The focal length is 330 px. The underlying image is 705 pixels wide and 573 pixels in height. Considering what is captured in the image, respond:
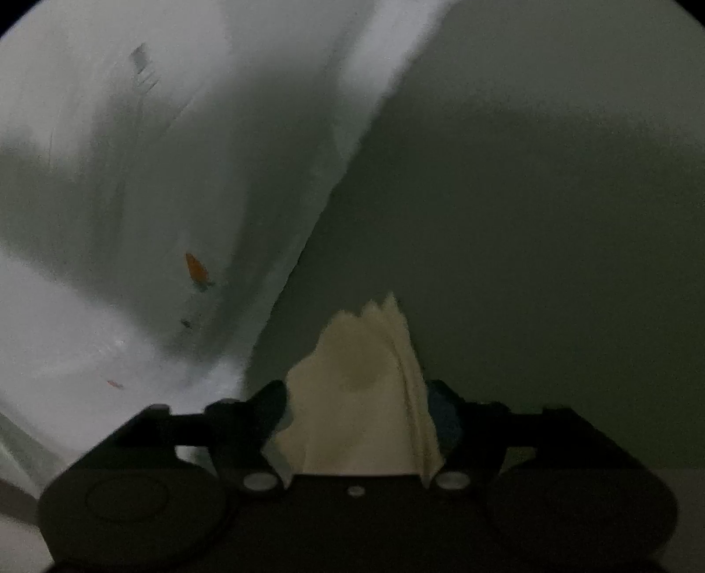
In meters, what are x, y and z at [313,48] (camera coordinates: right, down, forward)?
(-0.047, -0.266, 0.258)

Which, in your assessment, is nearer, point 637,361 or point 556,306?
point 637,361

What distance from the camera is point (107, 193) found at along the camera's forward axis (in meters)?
0.305

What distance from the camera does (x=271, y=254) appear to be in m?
0.459

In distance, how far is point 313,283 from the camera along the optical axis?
1.441ft

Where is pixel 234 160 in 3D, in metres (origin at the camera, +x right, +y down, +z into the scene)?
(-0.142, -0.168, 0.331)

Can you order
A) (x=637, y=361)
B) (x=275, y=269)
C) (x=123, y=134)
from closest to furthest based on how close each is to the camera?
(x=637, y=361) < (x=123, y=134) < (x=275, y=269)

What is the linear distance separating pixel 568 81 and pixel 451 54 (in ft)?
0.487

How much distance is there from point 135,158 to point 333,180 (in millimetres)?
253

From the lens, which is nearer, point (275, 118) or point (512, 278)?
point (512, 278)

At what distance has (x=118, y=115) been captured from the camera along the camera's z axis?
24.0 cm

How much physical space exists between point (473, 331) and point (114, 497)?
0.667 feet

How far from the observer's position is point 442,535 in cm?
4.3

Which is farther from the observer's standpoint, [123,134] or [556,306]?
[123,134]

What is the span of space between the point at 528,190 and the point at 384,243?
0.157 meters

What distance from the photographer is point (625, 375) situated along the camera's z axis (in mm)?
113

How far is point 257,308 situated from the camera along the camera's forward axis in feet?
1.775

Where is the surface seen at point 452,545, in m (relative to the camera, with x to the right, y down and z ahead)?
(0.015, 0.038, 0.040)

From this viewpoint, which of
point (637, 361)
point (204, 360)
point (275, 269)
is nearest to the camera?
point (637, 361)

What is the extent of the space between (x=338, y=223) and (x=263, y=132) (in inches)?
5.71

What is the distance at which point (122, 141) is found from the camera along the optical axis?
0.869 ft

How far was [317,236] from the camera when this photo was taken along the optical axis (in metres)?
0.441

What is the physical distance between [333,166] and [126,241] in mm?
304
